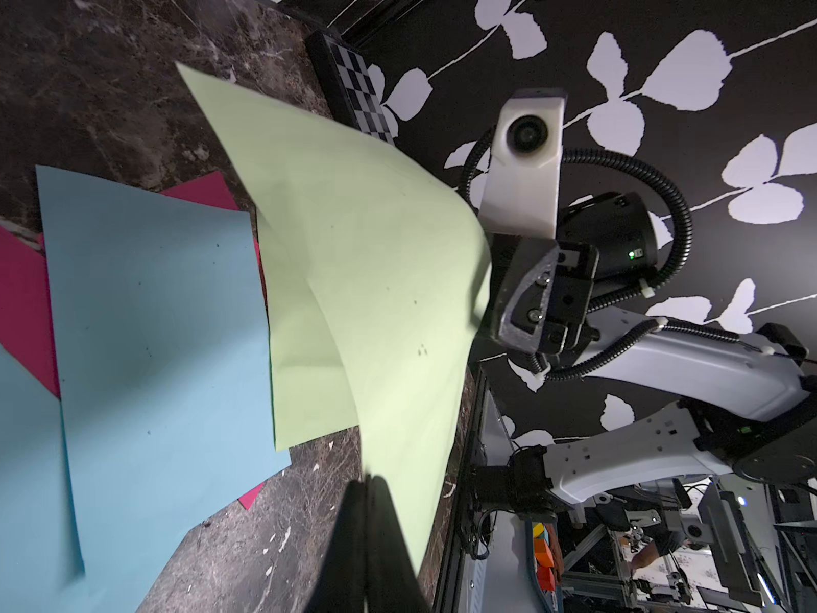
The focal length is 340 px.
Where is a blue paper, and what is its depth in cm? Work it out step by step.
Position in the image: (159, 309)
Endpoints: (59, 382), (269, 358)
Size in the image = √((269 - 59)² + (382 - 358)²) = 211 px
True size ≈ 13.9 cm
Distance from the camera = focal length × true size / size in the image = 340 × 13.9 / 211 = 22.4 cm
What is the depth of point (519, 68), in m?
0.621
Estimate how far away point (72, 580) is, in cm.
16.6
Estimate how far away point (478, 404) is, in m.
0.754
